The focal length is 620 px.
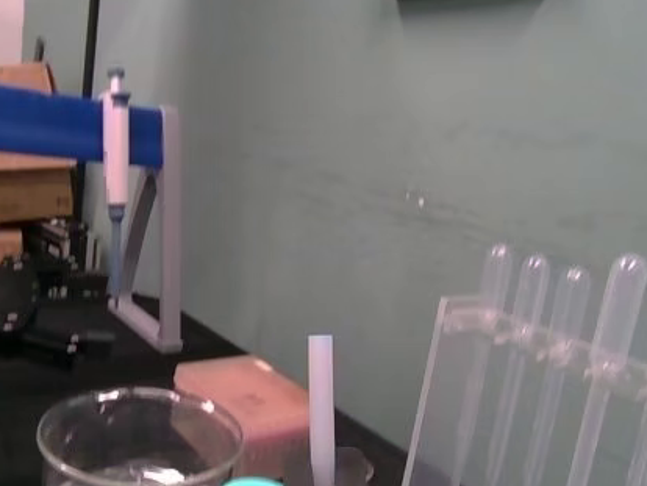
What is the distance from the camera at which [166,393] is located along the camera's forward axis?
0.32 m

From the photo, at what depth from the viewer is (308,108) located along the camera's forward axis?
41.85 inches

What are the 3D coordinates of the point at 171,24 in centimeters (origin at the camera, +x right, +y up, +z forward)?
(-36.1, 51.7, 143.5)

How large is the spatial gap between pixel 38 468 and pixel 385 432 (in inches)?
23.65

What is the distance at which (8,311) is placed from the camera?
38.8 cm

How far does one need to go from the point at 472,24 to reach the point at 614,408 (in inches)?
19.64

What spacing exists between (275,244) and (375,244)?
252 millimetres

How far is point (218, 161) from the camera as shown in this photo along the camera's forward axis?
1.29m

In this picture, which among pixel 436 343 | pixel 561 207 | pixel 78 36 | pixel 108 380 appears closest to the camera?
pixel 436 343

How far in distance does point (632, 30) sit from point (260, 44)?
27.01 inches

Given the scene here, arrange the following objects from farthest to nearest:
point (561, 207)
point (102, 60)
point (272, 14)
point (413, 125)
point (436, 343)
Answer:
point (102, 60) → point (272, 14) → point (413, 125) → point (561, 207) → point (436, 343)

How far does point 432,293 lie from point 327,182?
0.28 m

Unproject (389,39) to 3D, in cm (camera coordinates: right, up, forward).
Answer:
(9.8, 30.2, 92.5)

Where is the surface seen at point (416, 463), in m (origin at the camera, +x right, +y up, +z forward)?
(0.052, -0.125, 0.351)

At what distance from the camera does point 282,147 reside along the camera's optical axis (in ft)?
3.68

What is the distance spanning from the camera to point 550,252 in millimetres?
741

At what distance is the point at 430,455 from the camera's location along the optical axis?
1.167ft

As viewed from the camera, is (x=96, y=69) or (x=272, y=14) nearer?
(x=272, y=14)

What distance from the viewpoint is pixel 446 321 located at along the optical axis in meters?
0.34

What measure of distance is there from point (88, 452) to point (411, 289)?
0.65 m

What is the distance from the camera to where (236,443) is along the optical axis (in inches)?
11.77

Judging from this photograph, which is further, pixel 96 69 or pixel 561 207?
pixel 96 69

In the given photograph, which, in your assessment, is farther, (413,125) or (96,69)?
(96,69)
